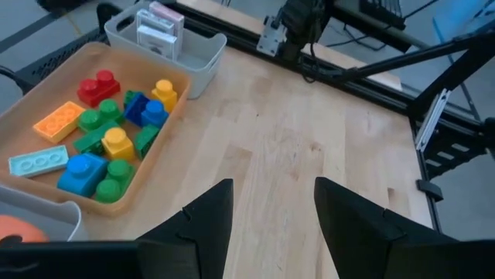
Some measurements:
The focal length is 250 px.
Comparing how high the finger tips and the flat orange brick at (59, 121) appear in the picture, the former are lower.
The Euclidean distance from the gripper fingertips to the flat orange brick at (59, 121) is 399 mm.
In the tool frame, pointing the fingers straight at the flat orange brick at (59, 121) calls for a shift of 297 mm to the left and 42 mm down.
